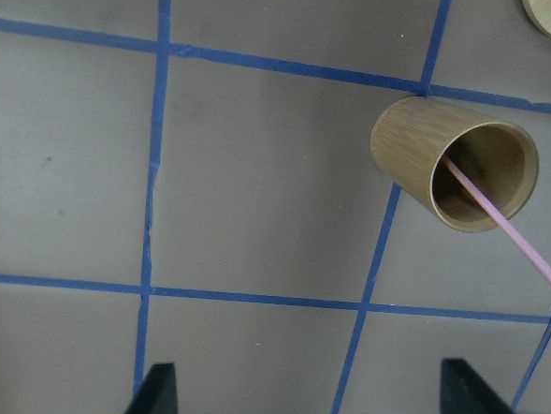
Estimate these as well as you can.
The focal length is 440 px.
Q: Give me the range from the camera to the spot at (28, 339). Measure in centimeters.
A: approximately 45.4 cm
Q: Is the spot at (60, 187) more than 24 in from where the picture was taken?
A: no
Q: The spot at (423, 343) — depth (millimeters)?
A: approximately 509 mm
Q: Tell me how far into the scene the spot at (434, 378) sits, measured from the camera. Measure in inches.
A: approximately 20.9 in
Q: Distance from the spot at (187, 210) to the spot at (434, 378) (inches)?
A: approximately 14.4 in
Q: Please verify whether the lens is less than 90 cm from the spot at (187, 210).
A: yes
